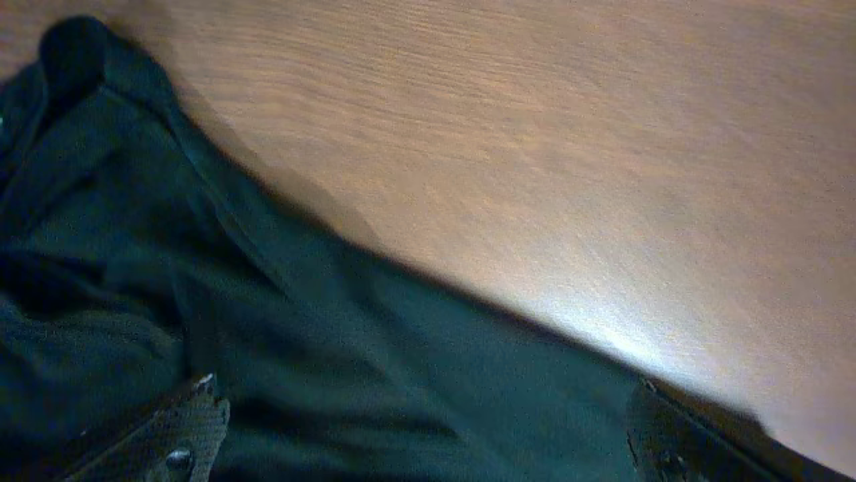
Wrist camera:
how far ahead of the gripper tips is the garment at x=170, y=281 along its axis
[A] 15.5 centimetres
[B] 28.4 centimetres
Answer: A
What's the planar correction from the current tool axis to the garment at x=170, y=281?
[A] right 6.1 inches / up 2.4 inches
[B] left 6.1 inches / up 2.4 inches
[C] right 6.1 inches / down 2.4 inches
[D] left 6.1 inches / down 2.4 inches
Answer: D
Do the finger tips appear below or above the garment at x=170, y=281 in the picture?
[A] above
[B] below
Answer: B
